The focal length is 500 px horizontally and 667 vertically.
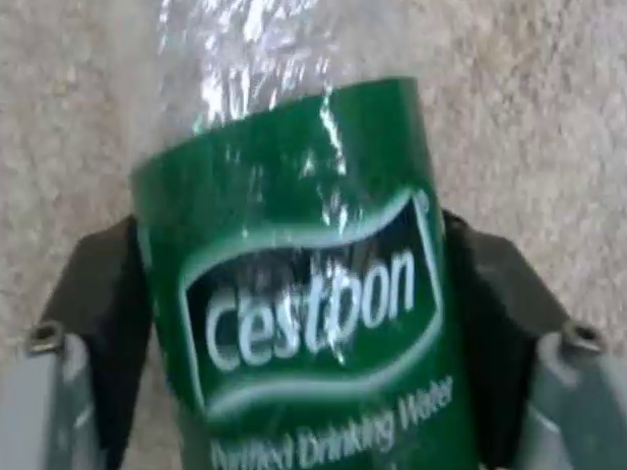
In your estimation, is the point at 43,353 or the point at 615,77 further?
the point at 615,77

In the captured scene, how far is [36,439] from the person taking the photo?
0.063 meters

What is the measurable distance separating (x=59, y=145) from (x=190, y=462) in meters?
0.067

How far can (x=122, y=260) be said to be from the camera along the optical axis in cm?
10.0

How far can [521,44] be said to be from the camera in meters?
0.153

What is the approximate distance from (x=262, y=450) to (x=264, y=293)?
2.1cm

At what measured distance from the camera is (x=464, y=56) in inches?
5.83

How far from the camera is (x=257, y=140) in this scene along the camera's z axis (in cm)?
8.6

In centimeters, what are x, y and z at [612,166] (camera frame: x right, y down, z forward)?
(8.9, -1.6, 16.3)

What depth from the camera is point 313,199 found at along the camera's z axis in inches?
3.53

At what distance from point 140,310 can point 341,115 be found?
5.3 centimetres

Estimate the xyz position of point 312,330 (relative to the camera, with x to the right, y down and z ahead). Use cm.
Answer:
(-0.1, 1.3, 8.9)

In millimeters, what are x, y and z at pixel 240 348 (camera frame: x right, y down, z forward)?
(-14, 15, 88)

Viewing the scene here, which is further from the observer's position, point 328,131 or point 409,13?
point 409,13

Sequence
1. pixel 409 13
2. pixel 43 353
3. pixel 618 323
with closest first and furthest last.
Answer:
pixel 43 353 < pixel 409 13 < pixel 618 323

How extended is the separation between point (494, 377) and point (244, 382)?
0.159 ft

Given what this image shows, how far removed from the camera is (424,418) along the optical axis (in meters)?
0.093

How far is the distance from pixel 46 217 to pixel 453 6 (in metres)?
0.120

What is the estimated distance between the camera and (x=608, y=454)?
0.259ft

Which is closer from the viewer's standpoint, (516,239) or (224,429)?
(224,429)

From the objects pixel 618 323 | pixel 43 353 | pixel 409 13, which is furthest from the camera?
pixel 618 323

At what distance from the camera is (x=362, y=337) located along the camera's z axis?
0.090m

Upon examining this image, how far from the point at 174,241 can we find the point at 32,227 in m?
0.049
